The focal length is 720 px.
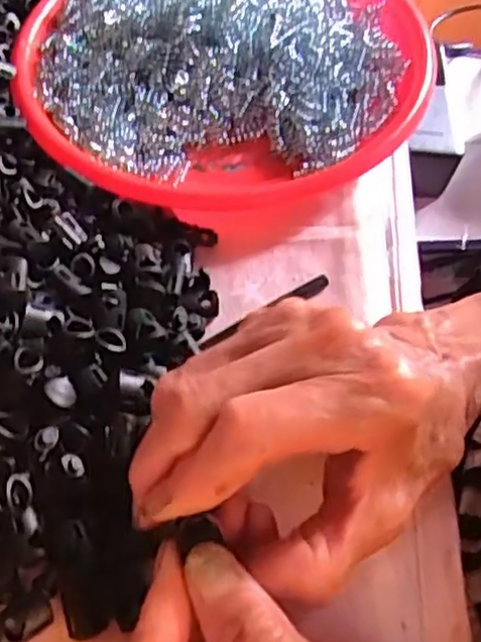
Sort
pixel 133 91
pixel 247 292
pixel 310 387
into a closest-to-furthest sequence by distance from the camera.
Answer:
pixel 310 387, pixel 247 292, pixel 133 91

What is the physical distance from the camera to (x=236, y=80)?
1.258 ft

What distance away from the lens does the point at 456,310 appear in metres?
0.32

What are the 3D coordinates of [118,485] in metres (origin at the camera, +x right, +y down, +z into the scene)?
(-0.046, 0.060, 0.271)

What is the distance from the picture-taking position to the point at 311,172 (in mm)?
360

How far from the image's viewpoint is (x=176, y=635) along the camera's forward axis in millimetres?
213

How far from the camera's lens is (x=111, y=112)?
373 millimetres

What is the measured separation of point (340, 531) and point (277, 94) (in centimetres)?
24.5

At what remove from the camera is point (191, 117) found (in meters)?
0.38

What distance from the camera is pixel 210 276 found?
341mm

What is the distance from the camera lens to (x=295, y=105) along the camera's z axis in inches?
15.13

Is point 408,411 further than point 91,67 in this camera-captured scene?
No

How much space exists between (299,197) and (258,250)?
1.28 inches

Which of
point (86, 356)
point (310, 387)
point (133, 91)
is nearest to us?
point (310, 387)

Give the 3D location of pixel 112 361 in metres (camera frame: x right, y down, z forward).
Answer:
(-0.052, 0.016, 0.286)

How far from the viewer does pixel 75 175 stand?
1.121 ft

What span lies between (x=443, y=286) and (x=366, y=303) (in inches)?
8.59

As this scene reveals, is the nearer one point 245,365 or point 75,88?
point 245,365

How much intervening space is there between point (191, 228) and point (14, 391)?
0.13m

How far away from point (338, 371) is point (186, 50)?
0.24m

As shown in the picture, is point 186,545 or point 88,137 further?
point 88,137

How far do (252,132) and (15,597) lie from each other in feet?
0.83

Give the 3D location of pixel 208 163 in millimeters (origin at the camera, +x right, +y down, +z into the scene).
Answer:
(-17, -85, 377)
